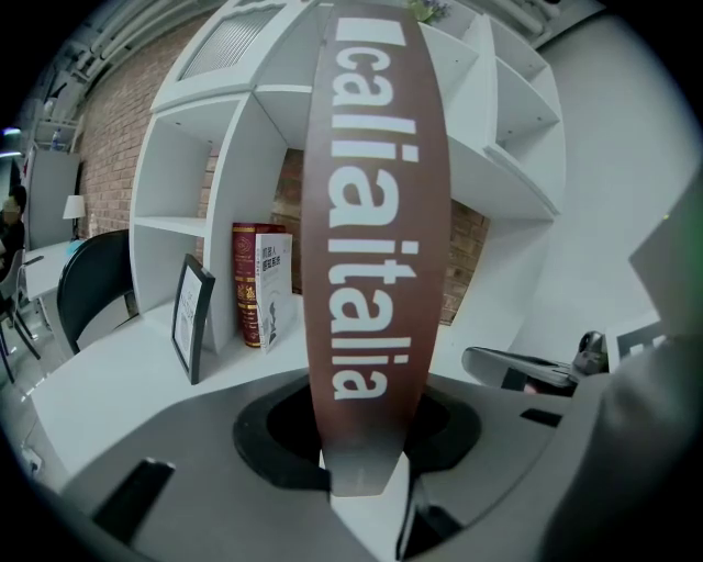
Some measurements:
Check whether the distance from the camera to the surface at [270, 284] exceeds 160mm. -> yes
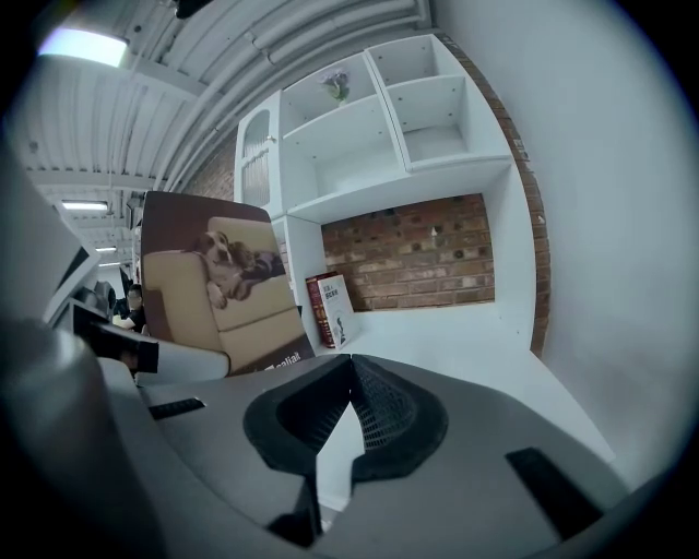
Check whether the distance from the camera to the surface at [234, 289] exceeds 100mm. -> yes
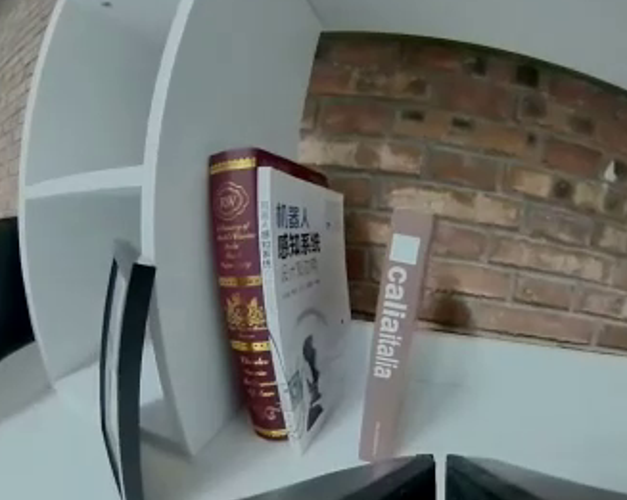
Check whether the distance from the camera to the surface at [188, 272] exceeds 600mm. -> no
